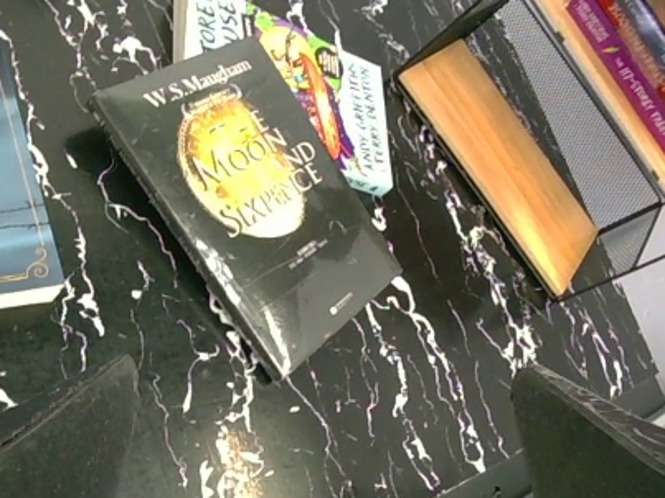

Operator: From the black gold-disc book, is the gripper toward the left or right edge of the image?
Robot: right
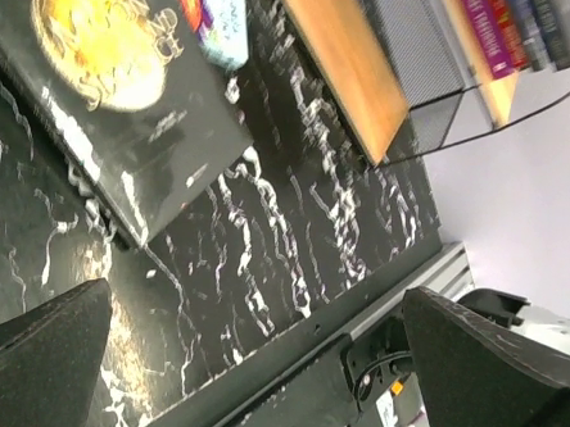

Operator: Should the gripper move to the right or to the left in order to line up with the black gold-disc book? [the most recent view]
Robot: left
